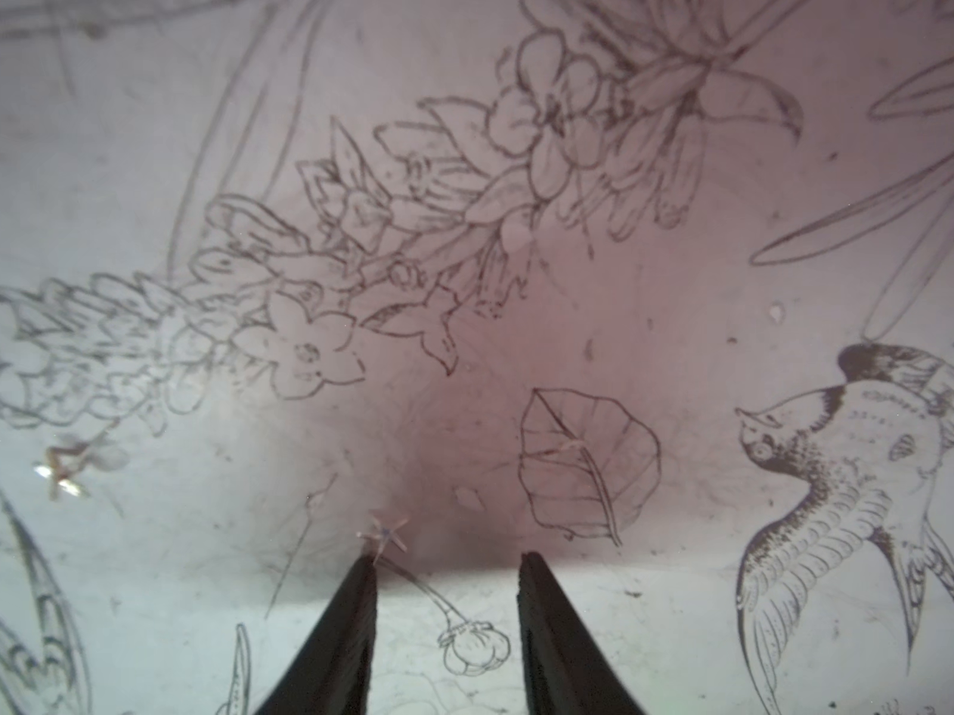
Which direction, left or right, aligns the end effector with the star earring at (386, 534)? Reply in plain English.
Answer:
To line up with the star earring at (386, 534), the gripper must shift left.
